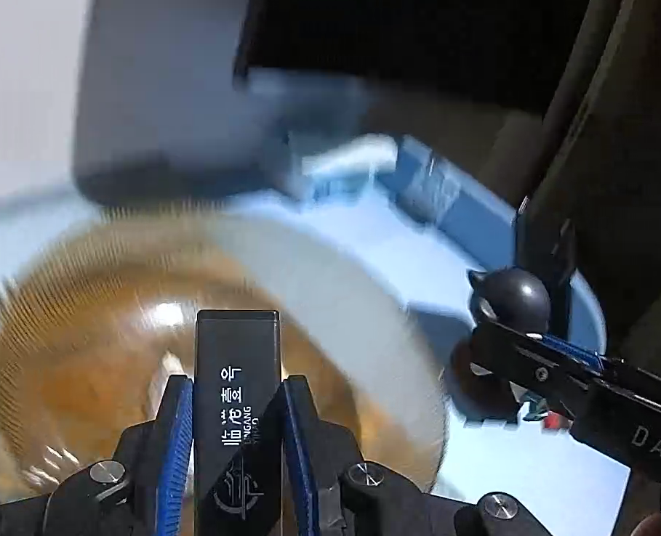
> What's the depth of the black box located at column 238, row 443 in this frame? [cm] Tell me briefly.
10.6cm.
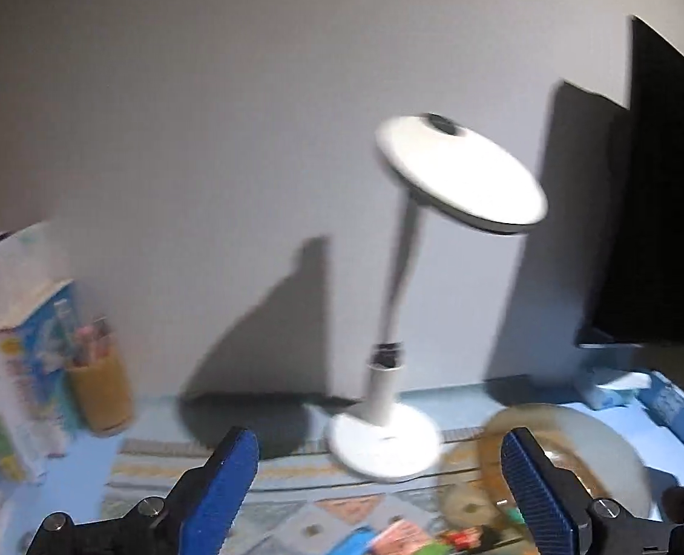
> What's the depth of the spot at pixel column 628, row 314 in this frame? [cm] Tell me briefly.
47.3cm.
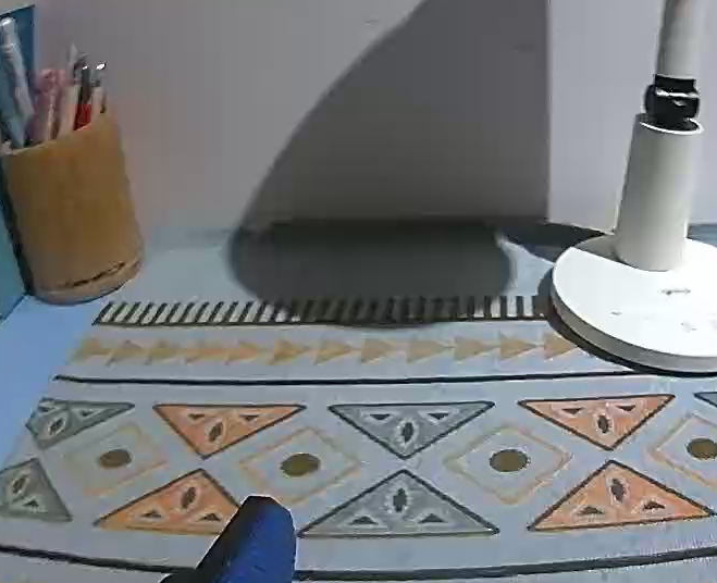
> What's the depth of the pen cup located at column 68, row 221 in this frame? [cm] Tell me briefly.
43.9cm.
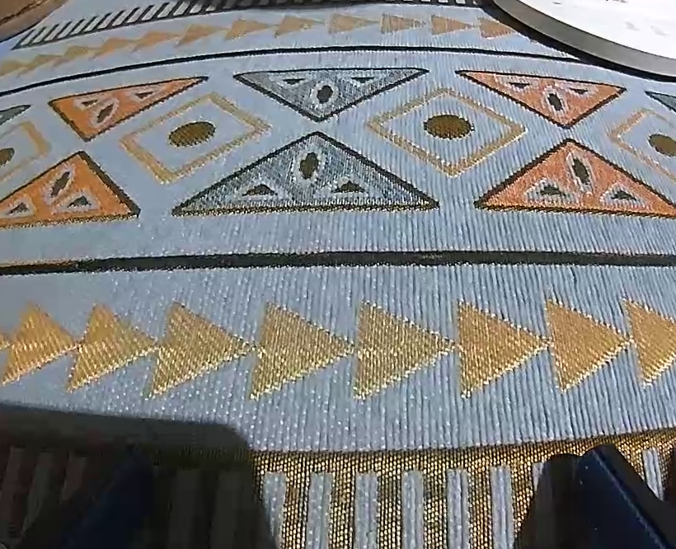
> What's the depth of the pale blue woven mat located at column 349, row 263 in this frame? [cm] Tell me briefly.
14.6cm.
